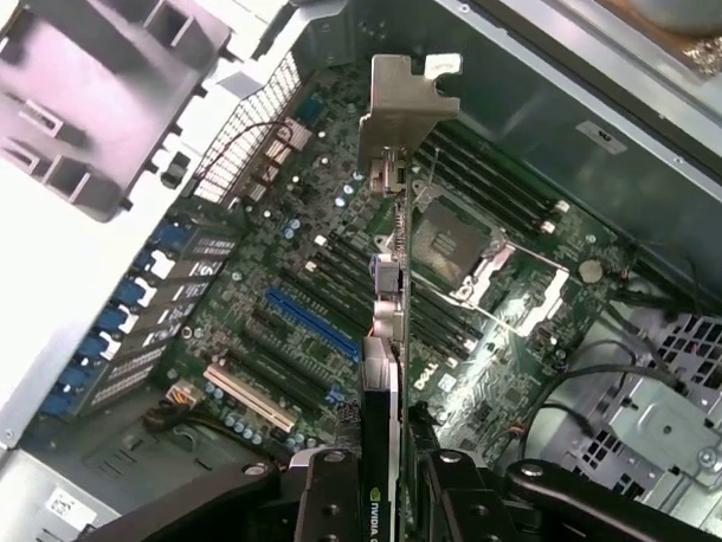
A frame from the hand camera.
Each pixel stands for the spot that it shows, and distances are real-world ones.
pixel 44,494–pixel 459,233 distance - 328 mm
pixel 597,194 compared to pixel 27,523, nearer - Pixel 27,523
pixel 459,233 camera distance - 389 mm
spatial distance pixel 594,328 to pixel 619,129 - 209 mm
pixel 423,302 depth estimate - 389 mm
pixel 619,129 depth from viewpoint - 243 mm
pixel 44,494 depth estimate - 249 mm
